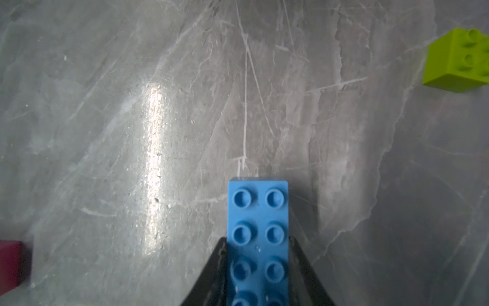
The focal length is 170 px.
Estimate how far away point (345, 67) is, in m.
0.14
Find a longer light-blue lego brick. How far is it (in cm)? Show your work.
Location: (257, 199)
Edge pixels: (227, 241), (288, 241)
Span in the image = 288 − 227 = 61 px
True span ≈ 3.0 cm
Depth = focal length × true span / span in the image = 170 × 3.0 / 61 = 8.4 cm
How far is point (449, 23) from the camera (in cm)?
14.1
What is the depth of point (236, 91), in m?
0.14
